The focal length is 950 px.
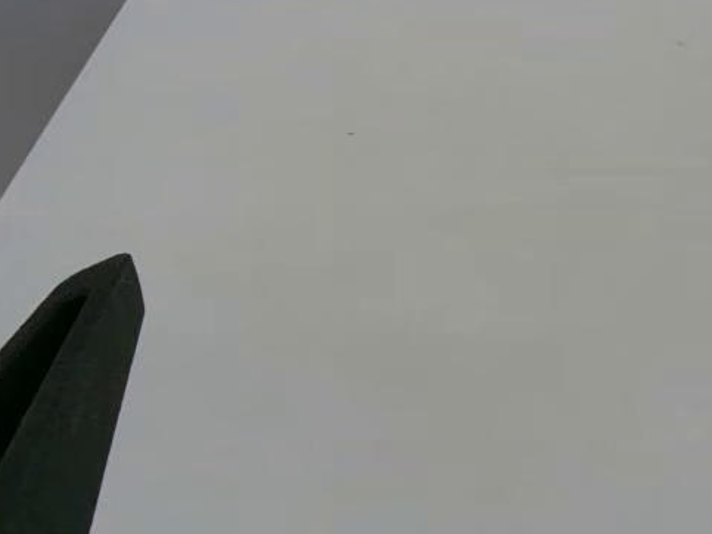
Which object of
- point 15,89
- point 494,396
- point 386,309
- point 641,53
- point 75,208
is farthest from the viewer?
point 15,89

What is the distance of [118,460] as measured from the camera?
36.1cm

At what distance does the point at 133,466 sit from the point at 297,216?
0.526ft

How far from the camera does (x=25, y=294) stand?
0.45m

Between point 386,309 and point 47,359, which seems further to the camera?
point 386,309

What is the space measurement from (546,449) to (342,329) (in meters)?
0.11

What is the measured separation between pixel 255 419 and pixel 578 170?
219 mm

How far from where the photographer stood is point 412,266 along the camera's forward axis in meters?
0.44

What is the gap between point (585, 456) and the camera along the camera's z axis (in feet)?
1.12

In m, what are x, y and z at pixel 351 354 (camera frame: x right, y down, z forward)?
(-0.001, 0.037, 0.395)

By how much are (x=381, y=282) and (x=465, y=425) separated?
92 millimetres

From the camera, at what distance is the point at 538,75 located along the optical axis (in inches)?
22.01

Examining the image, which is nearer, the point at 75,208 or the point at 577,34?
the point at 75,208

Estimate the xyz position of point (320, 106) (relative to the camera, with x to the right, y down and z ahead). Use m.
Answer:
(-0.019, -0.090, 0.550)

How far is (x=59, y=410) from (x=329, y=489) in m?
0.26

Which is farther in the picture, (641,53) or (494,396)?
(641,53)

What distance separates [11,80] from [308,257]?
460 mm

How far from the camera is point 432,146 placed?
0.51 m

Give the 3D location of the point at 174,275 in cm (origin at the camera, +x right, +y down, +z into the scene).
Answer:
(-8.2, 0.4, 44.5)

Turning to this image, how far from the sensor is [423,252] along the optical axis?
1.454 ft

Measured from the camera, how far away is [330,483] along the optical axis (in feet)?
1.13

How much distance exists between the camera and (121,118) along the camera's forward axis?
55.7 centimetres

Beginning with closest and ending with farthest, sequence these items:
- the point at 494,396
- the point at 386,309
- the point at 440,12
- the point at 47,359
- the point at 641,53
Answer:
1. the point at 47,359
2. the point at 494,396
3. the point at 386,309
4. the point at 641,53
5. the point at 440,12
